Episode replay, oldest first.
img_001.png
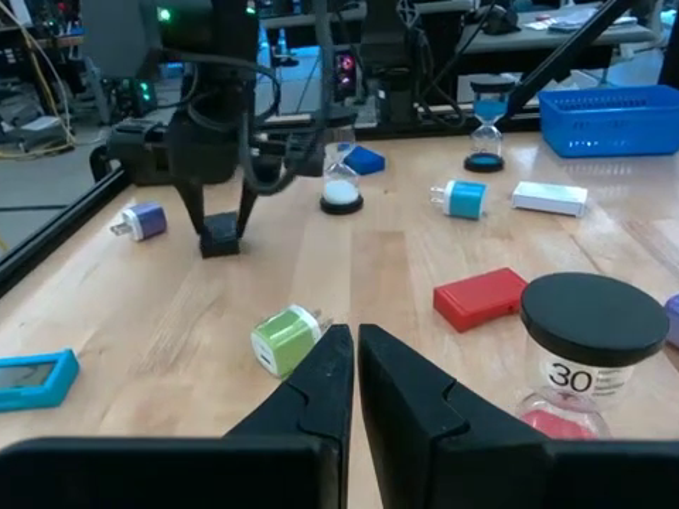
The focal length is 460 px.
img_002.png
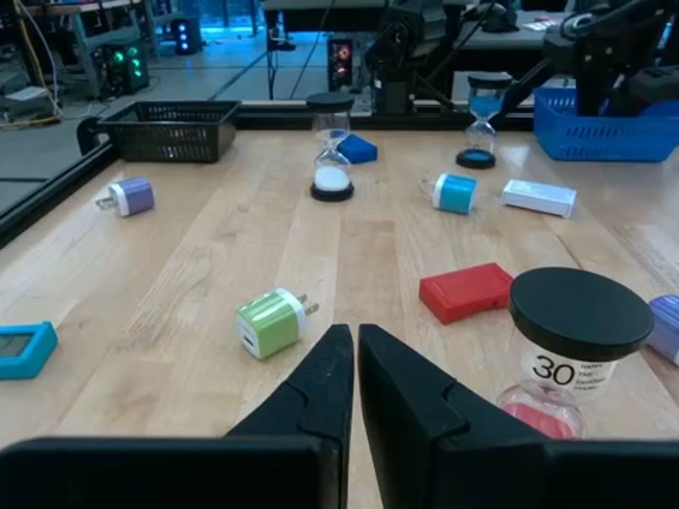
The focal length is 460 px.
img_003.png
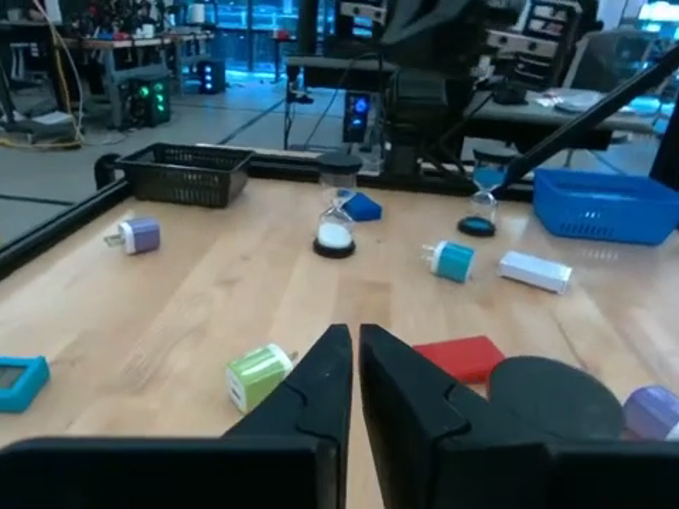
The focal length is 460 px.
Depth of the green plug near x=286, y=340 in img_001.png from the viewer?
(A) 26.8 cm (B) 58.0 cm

A

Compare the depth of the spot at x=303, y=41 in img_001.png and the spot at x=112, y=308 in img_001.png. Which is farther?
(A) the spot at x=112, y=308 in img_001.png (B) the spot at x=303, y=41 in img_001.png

B

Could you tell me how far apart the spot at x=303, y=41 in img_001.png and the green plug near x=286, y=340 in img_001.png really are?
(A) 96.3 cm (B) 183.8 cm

A

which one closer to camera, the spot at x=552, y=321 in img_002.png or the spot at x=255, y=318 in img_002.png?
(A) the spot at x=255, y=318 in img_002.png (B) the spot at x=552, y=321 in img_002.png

B

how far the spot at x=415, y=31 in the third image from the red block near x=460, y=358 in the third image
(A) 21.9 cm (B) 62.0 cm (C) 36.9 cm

A

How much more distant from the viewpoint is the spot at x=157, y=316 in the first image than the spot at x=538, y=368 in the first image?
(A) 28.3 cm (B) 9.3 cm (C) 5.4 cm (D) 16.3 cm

D

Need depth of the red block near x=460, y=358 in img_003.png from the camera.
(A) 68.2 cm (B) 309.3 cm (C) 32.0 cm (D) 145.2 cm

C

